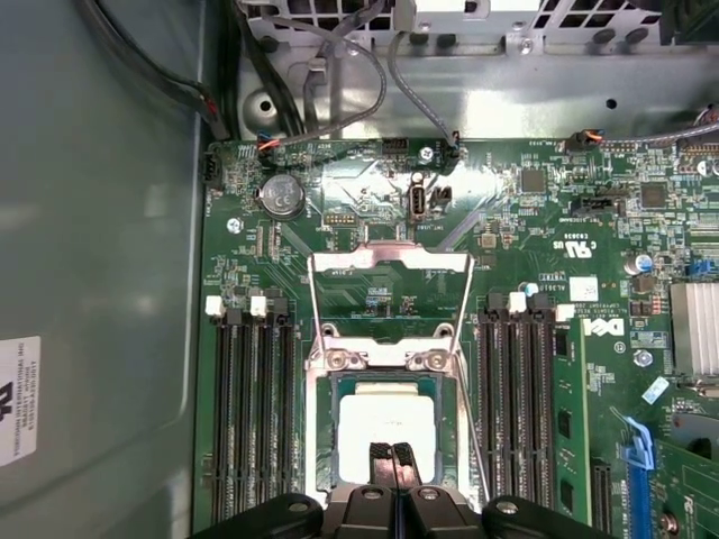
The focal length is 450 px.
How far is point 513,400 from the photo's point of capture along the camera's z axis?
0.204 m

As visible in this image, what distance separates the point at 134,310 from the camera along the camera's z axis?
0.535 feet

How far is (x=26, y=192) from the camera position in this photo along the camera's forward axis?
0.363ft

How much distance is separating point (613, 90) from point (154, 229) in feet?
0.783

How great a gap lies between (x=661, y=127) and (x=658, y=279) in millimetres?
83

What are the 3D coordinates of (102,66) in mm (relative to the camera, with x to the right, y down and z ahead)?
(-83, -68, 142)

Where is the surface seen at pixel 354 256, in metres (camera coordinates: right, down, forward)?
(-0.001, -0.007, 0.163)

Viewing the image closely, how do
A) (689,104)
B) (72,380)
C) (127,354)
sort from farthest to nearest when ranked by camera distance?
(689,104) → (127,354) → (72,380)

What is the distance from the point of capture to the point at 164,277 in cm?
18.6

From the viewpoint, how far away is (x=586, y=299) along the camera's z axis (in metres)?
0.211

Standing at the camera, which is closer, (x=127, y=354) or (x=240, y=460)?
(x=127, y=354)

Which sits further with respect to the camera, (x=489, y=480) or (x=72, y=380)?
(x=489, y=480)

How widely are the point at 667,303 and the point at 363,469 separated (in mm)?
163

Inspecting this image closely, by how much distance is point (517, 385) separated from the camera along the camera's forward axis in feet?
0.671

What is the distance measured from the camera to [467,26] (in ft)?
0.492

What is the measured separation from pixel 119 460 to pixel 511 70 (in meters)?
0.255

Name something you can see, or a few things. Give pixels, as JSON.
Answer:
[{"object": "cpu cover", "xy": [390, 262]}]

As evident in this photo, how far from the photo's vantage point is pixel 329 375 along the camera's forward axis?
0.208m
